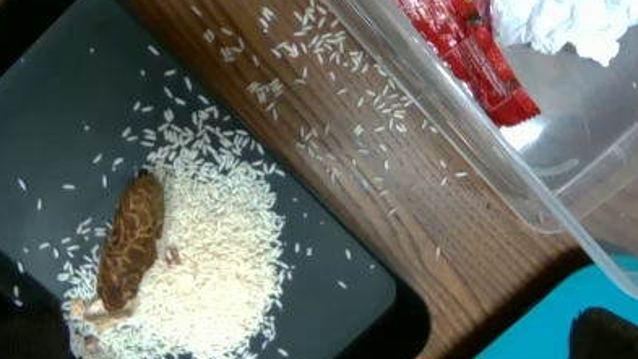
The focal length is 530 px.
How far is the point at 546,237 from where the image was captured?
0.324 m

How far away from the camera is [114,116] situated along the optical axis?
28.5 centimetres

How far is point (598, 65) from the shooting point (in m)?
0.298

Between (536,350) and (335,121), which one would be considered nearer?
(335,121)

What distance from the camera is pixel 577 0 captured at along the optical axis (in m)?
0.243

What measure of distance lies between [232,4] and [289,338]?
0.197m

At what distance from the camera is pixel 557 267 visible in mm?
329

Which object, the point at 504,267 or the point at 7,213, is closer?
the point at 7,213

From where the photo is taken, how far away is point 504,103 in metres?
0.253

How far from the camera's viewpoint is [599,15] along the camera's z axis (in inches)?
9.61

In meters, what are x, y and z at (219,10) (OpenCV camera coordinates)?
(-0.053, -0.091, 0.278)

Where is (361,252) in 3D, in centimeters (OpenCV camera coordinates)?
(2.5, 4.3, 31.5)

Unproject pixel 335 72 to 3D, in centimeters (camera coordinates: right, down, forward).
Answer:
(0.9, -6.0, 29.1)

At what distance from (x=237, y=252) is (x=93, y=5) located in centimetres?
15.6

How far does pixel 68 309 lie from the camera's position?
309 mm

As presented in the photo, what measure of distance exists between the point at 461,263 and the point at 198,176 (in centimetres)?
16.5

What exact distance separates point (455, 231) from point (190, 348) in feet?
0.565

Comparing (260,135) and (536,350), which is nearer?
(260,135)

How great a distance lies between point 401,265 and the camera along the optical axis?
12.65 inches

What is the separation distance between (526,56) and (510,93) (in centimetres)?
5.8

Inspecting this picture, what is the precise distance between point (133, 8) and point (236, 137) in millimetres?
87
